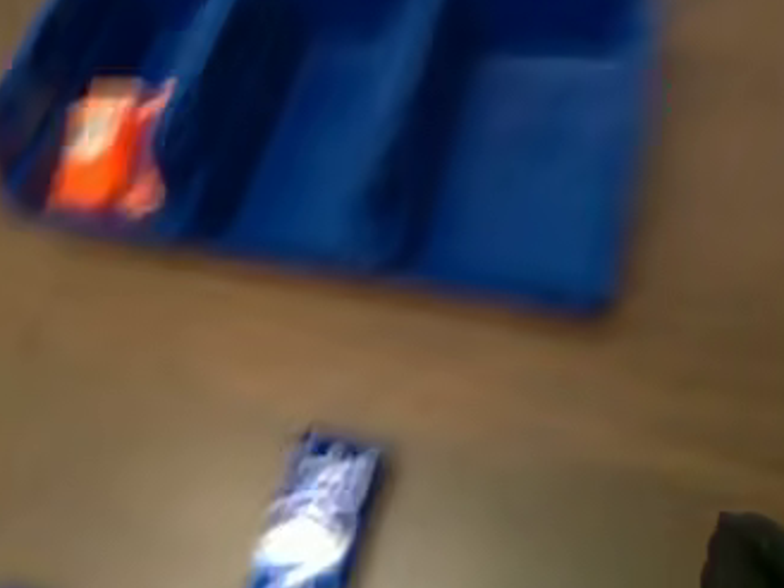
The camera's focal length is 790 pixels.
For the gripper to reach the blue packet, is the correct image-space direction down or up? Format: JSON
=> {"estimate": "down"}
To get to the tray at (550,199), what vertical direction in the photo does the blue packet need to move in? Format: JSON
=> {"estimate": "up"}
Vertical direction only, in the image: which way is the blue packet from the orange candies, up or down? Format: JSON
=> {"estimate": "down"}
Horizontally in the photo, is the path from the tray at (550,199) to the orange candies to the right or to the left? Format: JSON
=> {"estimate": "left"}
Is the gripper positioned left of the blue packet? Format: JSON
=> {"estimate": false}
